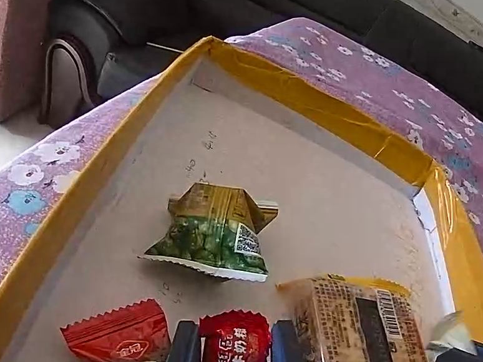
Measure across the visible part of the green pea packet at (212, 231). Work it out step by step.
Physical size ≈ 3.9 cm
Edge pixels: (202, 273), (225, 186)
Size in the image = √((225 − 202)² + (273 − 186)²) = 90 px
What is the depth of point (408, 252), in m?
0.261
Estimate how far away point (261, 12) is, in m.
1.316
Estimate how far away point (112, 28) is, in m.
1.046
